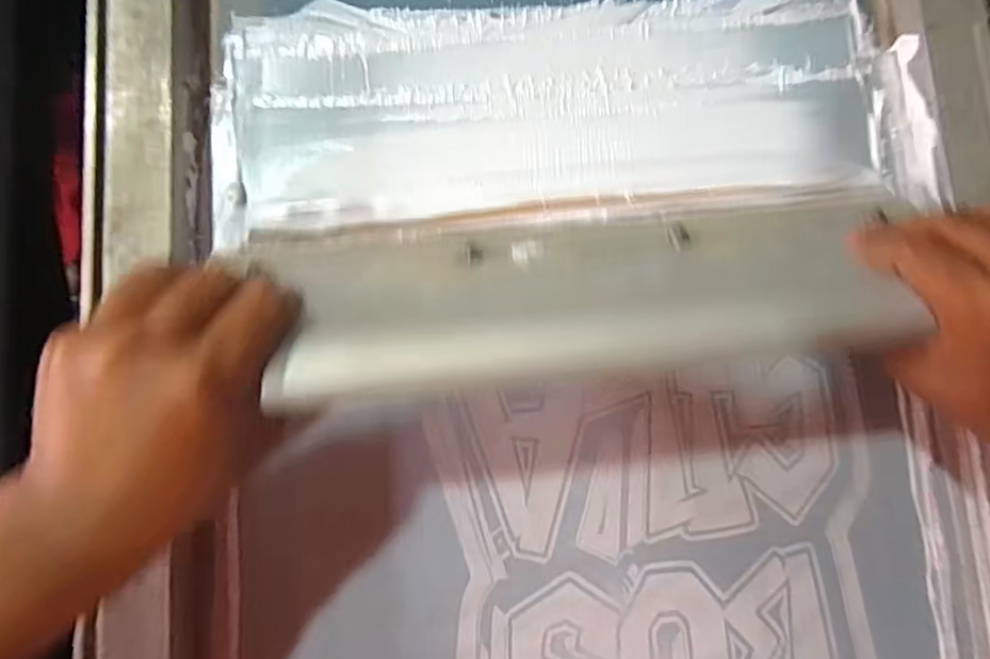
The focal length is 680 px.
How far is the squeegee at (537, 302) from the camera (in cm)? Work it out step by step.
Edge pixels: (261, 384), (926, 306)
Physical span ≈ 31.2 cm
Apparent span = √((926 - 261)² + (384 - 306)²) = 670 px
Depth = focal length · physical span / apparent span = 680 · 31.2 / 670 = 31.7 cm
